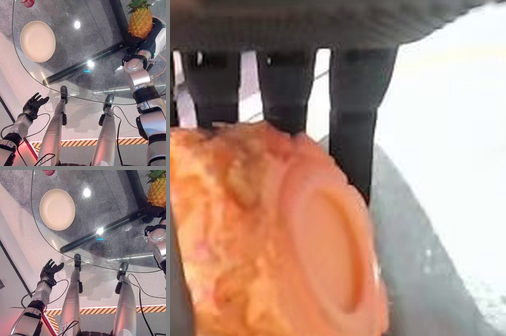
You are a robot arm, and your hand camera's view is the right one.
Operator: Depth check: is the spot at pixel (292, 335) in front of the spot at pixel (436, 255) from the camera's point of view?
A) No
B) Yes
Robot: B
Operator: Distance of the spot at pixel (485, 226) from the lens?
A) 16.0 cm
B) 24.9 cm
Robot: A
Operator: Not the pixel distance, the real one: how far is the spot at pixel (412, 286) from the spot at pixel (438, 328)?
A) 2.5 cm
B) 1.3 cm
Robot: B
